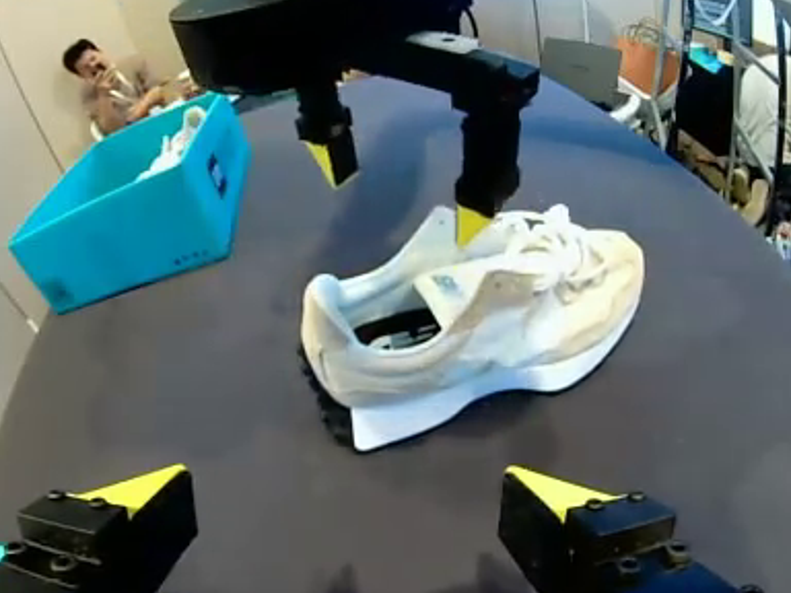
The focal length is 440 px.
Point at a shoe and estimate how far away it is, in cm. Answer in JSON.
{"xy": [448, 328], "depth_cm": 24.9}
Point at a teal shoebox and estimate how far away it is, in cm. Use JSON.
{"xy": [104, 235], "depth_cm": 47.8}
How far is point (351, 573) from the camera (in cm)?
24.2
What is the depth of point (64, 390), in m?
0.432
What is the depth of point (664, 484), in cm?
22.0
